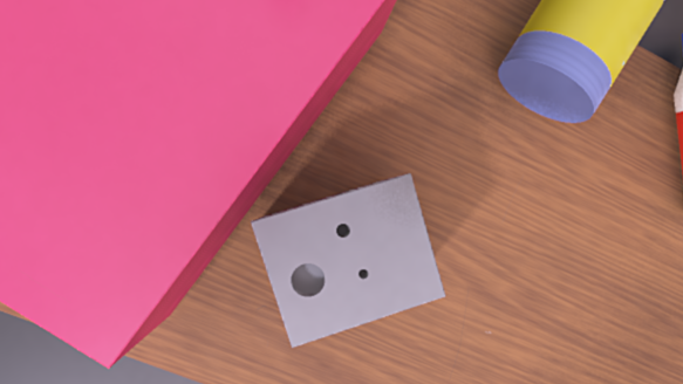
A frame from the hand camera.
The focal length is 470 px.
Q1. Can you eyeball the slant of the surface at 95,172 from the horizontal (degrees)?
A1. 0

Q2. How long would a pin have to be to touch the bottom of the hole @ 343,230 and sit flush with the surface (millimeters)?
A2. 8

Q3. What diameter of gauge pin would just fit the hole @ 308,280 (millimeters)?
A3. 14

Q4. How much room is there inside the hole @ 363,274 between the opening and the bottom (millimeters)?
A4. 6

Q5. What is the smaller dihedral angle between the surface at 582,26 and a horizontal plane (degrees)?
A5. 20

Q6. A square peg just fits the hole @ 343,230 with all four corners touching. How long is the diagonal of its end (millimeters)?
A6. 6

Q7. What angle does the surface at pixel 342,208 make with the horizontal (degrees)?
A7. 0

